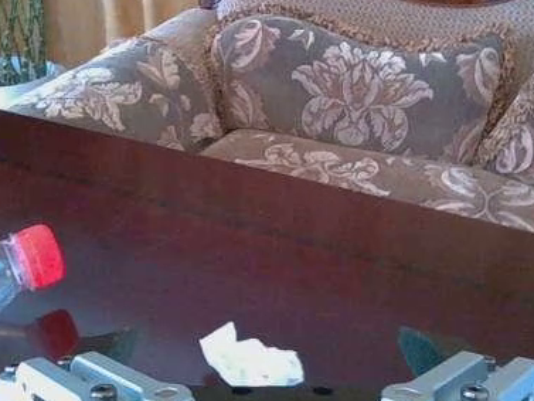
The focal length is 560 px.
At what distance from the camera does the red cap seen at (41, 262) appear, in inches? Round it. Don't use digits. Answer: eleven inches
Does the red cap seen at (41, 262) measure less than 2 inches from side to side? Return a boolean. Answer: true
